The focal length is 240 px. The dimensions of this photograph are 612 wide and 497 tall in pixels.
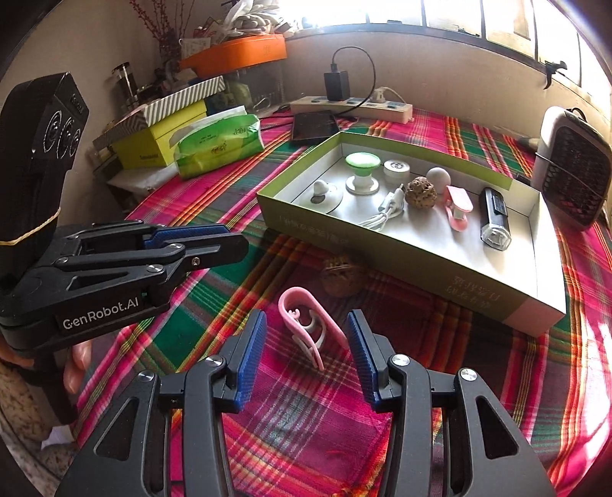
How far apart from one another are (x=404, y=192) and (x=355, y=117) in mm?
286

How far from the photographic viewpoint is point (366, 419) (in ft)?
0.321

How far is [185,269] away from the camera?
0.109 meters

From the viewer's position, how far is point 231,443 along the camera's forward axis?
0.314ft

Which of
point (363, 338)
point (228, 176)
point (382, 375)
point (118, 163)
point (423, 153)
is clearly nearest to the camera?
point (382, 375)

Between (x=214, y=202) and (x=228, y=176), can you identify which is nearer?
(x=214, y=202)

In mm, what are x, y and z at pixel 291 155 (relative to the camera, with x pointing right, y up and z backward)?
(-18, 136, -297)

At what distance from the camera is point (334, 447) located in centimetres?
9.0

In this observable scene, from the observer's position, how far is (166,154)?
1.217 feet

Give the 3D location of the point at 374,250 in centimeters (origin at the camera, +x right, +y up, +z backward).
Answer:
(4.4, 0.4, -14.4)

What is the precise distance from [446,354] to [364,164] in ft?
0.541

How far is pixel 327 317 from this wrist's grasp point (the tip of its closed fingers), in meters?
0.012

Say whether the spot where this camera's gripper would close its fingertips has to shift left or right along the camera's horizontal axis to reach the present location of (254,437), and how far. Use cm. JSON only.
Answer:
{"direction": "left", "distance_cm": 2.8}

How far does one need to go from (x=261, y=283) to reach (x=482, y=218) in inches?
7.66

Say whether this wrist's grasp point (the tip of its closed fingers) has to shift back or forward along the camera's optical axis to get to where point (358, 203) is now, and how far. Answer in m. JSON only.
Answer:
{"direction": "forward", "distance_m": 0.077}

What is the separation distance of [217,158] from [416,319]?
0.310 meters

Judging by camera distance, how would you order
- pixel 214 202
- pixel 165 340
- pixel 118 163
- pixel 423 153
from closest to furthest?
1. pixel 165 340
2. pixel 423 153
3. pixel 214 202
4. pixel 118 163

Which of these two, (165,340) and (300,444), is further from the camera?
(165,340)

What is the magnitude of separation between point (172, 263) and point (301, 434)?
0.108 metres

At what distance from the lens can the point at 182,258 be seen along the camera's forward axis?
10.5cm

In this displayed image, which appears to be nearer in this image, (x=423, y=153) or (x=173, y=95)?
(x=423, y=153)

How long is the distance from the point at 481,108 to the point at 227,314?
24.36 inches

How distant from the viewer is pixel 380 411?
0.064m

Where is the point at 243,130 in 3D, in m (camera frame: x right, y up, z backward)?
(-0.086, 0.178, -0.292)

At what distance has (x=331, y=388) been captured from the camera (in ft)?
0.371

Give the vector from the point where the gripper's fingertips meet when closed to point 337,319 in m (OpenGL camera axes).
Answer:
(0.019, -0.003, -0.011)

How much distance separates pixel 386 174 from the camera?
21.6 centimetres
